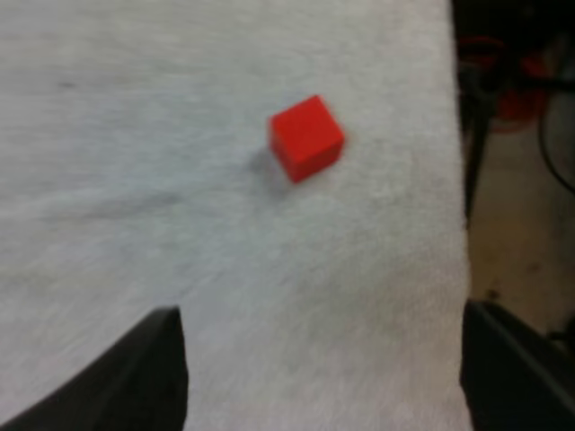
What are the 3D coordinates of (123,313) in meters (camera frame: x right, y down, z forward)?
(-0.111, 0.059, 0.359)

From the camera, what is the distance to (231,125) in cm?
40.7

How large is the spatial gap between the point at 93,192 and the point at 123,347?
1.022 feet

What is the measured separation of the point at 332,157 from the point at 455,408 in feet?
0.61

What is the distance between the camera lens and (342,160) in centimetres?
40.3

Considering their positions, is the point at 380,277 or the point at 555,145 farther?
the point at 555,145

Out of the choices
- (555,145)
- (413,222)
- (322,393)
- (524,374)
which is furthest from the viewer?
(555,145)

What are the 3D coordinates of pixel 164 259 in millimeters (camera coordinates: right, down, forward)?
(-88, 24, 372)

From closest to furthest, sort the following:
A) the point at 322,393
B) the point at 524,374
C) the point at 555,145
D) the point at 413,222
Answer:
the point at 524,374, the point at 322,393, the point at 413,222, the point at 555,145

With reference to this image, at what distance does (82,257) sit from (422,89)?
0.28 metres

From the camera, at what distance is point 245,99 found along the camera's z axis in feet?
1.36

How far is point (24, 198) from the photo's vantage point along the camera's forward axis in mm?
380

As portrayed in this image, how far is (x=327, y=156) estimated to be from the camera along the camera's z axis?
38.0 centimetres

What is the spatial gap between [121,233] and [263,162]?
111 millimetres

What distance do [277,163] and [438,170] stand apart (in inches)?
4.71

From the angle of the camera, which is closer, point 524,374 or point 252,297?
point 524,374

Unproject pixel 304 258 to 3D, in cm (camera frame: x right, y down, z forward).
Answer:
(0.7, 2.4, 37.8)

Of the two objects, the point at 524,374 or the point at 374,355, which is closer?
the point at 524,374

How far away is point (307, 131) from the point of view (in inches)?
14.38

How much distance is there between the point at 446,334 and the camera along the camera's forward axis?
1.208ft

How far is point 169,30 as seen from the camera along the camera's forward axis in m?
0.43

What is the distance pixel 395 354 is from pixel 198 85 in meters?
0.24

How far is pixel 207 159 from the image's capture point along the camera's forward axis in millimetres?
397
